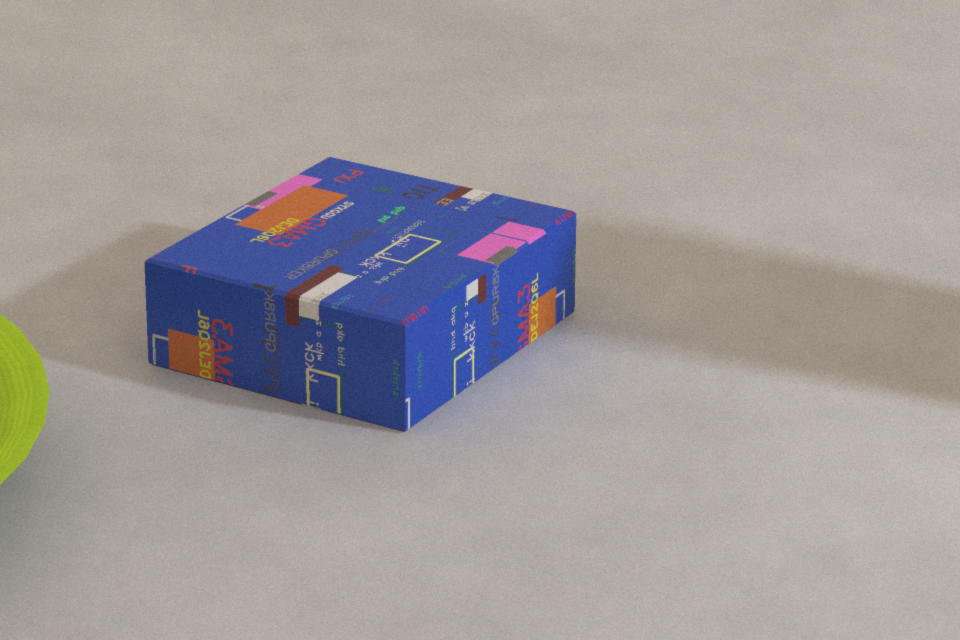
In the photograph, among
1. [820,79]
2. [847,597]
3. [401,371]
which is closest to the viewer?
[847,597]

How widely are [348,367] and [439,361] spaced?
2.1cm

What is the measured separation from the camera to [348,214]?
768 millimetres

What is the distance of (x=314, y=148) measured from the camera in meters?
0.884

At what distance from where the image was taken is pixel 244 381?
740 mm

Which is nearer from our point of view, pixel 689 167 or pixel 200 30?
pixel 689 167

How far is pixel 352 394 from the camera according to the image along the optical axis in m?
0.725

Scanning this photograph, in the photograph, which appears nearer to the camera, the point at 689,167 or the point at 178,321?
the point at 178,321

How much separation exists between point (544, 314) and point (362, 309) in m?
0.066

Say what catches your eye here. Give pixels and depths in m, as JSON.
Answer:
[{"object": "box", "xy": [361, 291], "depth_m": 0.726}]

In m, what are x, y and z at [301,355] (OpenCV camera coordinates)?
(-0.040, 0.008, 0.728)

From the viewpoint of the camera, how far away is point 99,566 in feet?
2.176

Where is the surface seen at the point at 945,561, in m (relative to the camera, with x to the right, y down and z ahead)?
(0.096, 0.050, 0.667)

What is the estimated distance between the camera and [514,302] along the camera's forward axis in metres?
0.753

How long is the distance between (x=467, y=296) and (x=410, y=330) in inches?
0.97

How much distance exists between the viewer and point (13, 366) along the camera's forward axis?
708mm

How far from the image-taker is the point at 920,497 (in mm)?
694

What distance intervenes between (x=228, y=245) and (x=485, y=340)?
6.4 centimetres
